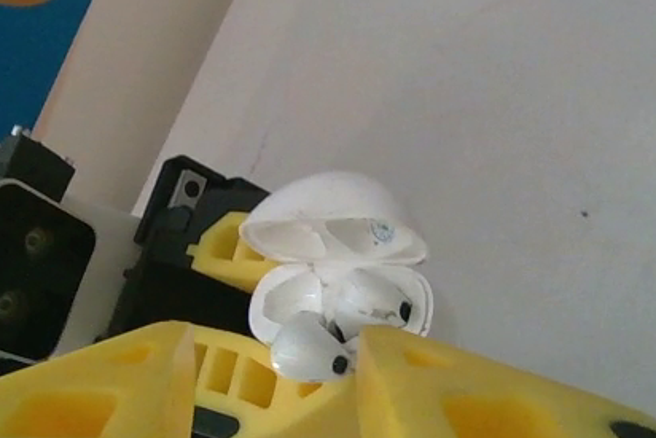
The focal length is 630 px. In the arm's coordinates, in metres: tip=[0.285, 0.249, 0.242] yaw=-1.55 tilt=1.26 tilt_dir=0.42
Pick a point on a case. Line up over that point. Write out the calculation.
Case: at (343, 287)
Where the gripper would land: right of the image
Offset right in the image ≈ -0.018 m
Offset up in the image ≈ 0.023 m
Image right, in the arm's axes = (cos(yaw), sin(yaw)) = (cos(-1.55), sin(-1.55)) = (0.021, -1.000)
Image up, in the arm's axes = (-sin(yaw), cos(yaw)) = (1.000, 0.021)
Move = offset right × image right + offset up × image up = -0.018 × (0.021, -1.000) + 0.023 × (1.000, 0.021) = (0.023, 0.018) m
New position = tip + move = (0.285, 0.249) + (0.023, 0.018) = (0.308, 0.267) m
Distance to move = √(0.023² + 0.018²) = 0.029 m
Already lined up (within 0.02 m)? 0.029 ≥ 0.02, so no
